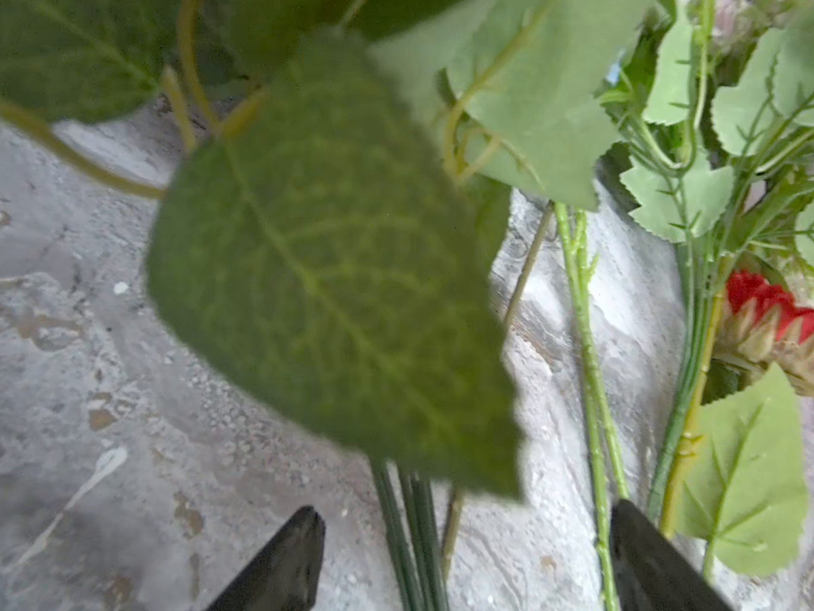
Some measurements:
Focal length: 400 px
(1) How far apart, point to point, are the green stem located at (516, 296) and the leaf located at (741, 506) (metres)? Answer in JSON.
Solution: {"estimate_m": 0.151}
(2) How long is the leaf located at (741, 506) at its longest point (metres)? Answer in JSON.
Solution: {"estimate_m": 0.095}
